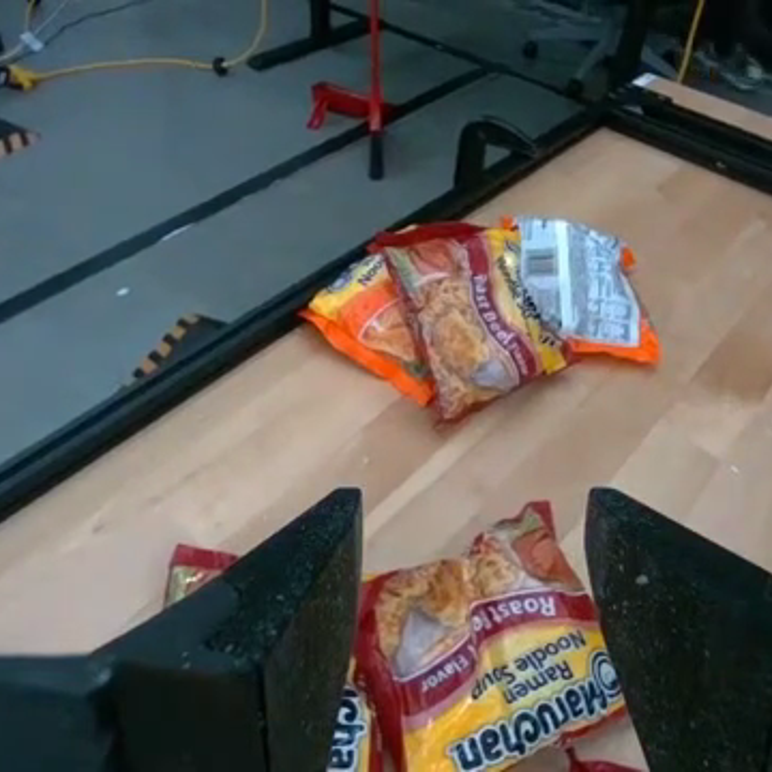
Query: up or down, tool frame, gripper line to the packet at pixel (483,661), how far
Result: 0.160 m down
Query: Relative to my gripper, is the packet at pixel (483,661) on the left or the right?
Result: right
Query: How far in the gripper's pointing direction does the packet at pixel (483,661) lie beyond the fingertips?
Result: 0.150 m
